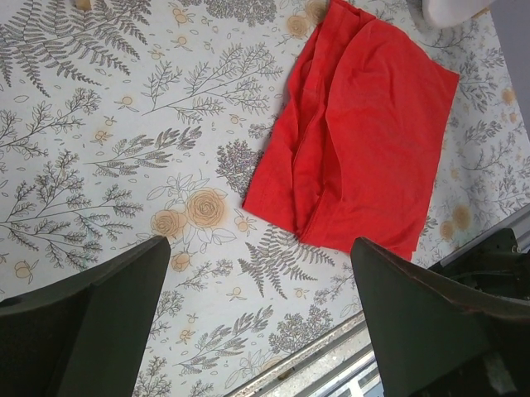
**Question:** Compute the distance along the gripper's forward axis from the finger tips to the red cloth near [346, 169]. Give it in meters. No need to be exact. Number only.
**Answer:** 0.19

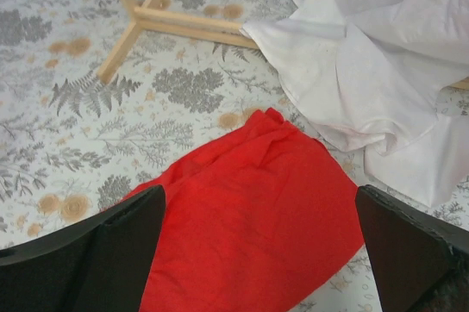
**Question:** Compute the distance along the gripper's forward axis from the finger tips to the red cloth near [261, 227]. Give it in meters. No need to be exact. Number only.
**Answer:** 0.11

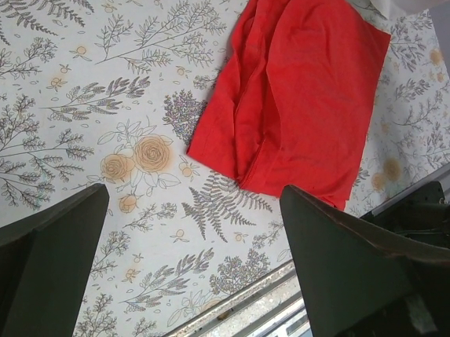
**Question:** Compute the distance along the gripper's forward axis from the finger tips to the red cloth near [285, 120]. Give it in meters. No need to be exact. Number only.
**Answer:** 0.19

